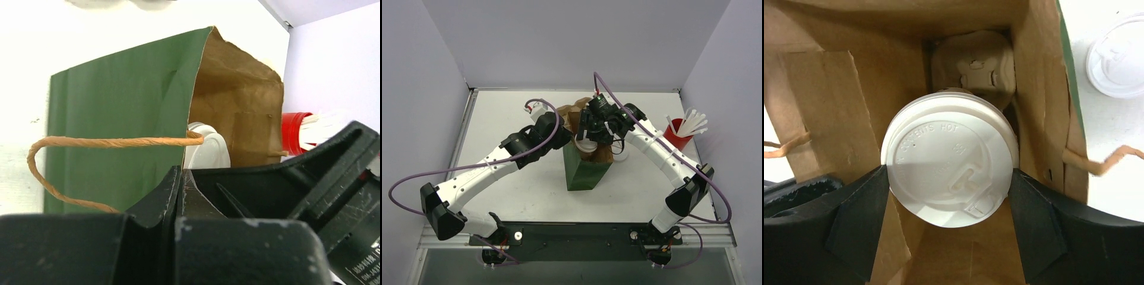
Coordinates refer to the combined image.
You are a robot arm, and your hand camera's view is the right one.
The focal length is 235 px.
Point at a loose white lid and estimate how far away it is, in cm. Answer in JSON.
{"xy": [1120, 56], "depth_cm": 27.5}
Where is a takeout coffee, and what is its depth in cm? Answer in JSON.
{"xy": [949, 156], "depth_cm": 13.9}
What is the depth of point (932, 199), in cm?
15.0
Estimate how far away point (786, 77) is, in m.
0.107
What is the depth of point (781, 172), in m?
0.532
